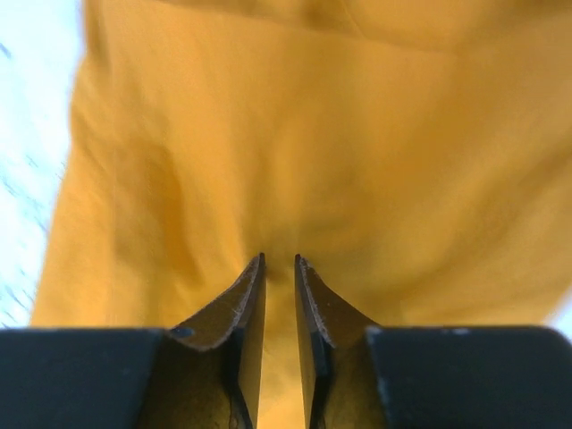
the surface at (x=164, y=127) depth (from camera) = 15.3 cm
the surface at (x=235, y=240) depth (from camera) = 15.6 cm
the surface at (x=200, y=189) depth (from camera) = 15.6 cm
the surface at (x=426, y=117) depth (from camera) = 13.3 cm
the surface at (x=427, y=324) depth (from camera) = 14.9 cm
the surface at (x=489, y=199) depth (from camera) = 13.4 cm
